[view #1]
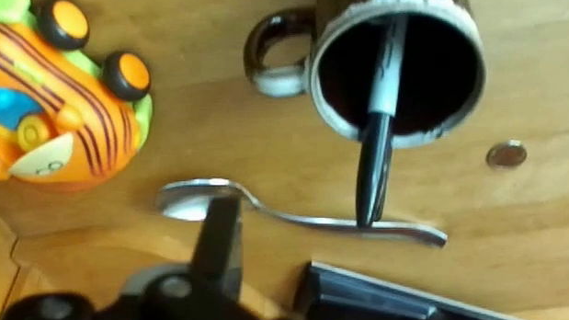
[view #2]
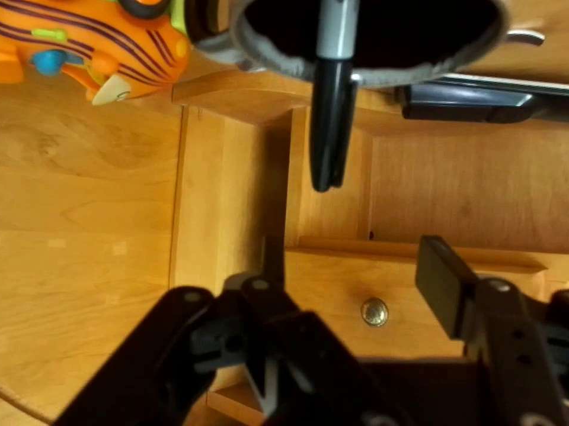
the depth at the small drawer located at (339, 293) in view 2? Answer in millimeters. 356
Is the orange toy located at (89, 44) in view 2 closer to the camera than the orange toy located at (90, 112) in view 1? Yes.
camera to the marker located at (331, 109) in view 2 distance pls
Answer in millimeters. 139
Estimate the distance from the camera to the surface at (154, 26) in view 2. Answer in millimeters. 232
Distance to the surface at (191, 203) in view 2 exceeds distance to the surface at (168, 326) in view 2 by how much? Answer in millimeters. 347
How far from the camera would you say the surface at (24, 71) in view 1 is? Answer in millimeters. 313
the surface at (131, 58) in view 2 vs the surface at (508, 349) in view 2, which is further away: surface at (131, 58) in view 2
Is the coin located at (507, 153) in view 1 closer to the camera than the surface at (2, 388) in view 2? No.
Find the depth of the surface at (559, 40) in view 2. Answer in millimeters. 290
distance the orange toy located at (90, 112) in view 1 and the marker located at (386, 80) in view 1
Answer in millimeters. 145
